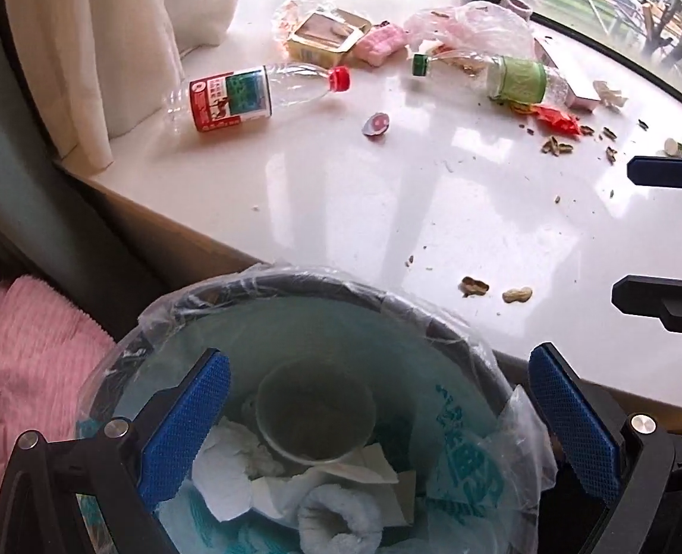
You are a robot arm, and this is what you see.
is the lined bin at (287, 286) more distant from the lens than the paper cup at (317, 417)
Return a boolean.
false
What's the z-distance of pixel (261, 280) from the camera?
19.5 cm
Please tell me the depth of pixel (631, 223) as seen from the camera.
35.1 cm
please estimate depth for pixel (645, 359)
27.2 cm
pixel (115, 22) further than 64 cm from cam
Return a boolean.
false
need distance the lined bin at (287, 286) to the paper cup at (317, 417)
15.6 cm
